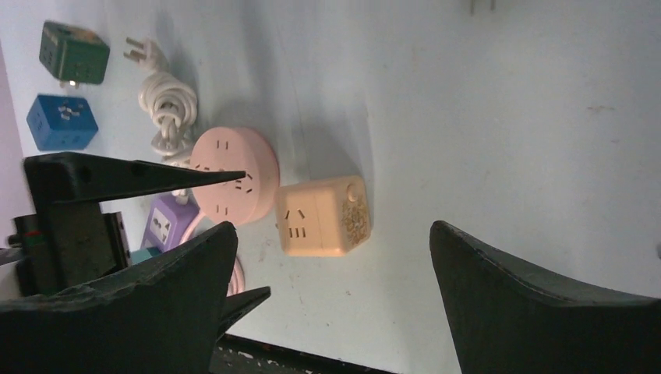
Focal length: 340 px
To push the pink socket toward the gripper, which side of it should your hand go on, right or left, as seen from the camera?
left
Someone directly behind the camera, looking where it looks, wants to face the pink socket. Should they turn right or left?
left
